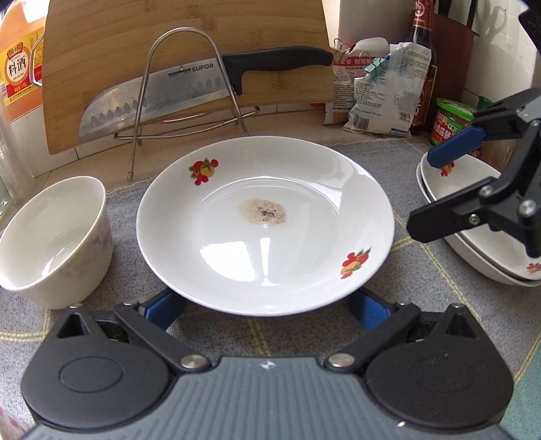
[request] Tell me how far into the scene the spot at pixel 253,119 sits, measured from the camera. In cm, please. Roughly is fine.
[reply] Around 36 cm.
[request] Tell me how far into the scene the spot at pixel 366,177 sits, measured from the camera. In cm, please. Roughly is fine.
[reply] Around 19 cm.
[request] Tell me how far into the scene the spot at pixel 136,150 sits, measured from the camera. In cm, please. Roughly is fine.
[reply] Around 29 cm.
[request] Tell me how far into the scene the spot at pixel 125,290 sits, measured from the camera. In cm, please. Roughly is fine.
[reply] Around 15 cm.
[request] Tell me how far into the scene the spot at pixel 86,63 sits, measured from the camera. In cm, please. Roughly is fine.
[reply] Around 17 cm.
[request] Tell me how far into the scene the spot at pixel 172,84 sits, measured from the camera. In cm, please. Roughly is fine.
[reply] Around 21 cm.
